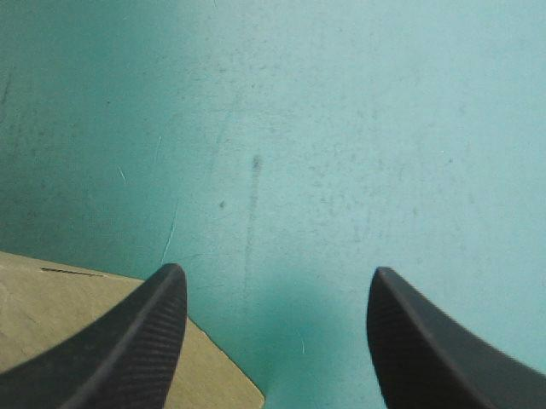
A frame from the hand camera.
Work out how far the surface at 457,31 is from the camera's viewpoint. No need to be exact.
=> About 312 mm.
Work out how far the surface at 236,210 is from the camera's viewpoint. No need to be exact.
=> About 288 mm.
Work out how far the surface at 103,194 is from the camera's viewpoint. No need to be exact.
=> About 295 mm.
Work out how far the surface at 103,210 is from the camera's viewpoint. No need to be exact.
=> About 293 mm.
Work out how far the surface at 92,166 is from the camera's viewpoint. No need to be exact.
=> About 301 mm.
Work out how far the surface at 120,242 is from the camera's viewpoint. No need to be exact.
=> About 286 mm.
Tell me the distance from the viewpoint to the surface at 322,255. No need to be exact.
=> Roughly 278 mm.
